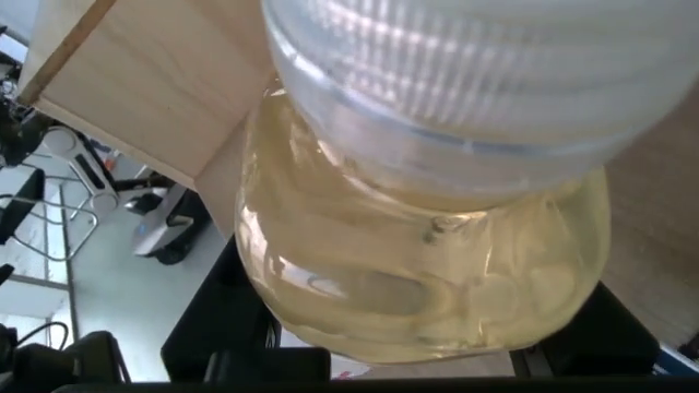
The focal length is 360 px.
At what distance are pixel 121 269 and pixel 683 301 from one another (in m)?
2.40

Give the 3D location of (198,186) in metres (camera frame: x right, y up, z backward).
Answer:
(-0.273, 0.019, -0.640)

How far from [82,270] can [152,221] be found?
1.09m

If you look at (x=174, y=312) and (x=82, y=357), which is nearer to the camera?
(x=82, y=357)

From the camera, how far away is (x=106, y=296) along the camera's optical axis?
2001 mm

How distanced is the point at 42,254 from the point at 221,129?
2667 millimetres

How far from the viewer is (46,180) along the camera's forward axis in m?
2.70

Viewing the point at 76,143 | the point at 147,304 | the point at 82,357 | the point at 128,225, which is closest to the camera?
the point at 82,357

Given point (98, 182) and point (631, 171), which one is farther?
point (98, 182)

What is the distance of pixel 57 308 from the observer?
224.0 cm

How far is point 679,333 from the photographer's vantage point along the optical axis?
0.23 m

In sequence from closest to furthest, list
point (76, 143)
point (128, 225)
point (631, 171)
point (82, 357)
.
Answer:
point (631, 171) → point (82, 357) → point (76, 143) → point (128, 225)

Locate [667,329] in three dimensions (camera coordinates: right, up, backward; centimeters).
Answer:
(21.2, -8.8, -23.6)

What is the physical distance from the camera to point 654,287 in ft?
0.82

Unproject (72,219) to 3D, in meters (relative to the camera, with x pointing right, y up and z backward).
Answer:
(-2.179, -0.185, -2.769)

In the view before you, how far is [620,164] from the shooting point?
0.981 feet

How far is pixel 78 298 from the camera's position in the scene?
2.16 meters

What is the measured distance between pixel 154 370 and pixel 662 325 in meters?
1.78

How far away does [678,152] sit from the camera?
11.12 inches

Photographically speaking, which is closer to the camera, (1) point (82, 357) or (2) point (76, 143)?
(1) point (82, 357)

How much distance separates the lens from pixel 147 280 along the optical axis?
6.101 feet

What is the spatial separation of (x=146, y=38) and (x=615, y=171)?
0.60 metres

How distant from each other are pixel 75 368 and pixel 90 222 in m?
2.63
